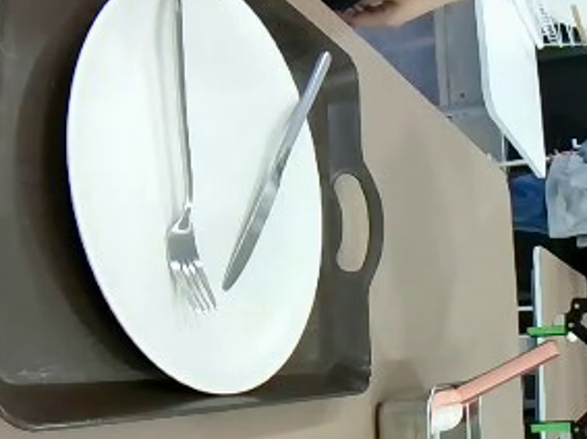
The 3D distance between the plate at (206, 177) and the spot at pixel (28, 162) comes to 13.4cm.
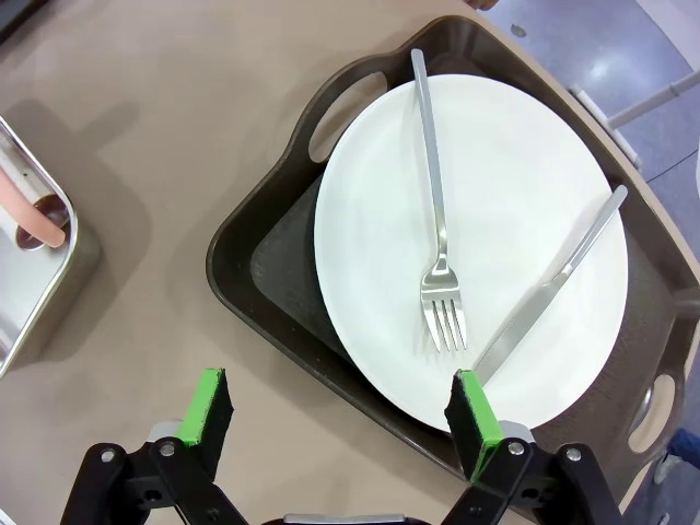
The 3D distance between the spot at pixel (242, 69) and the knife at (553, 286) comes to 27.2cm.
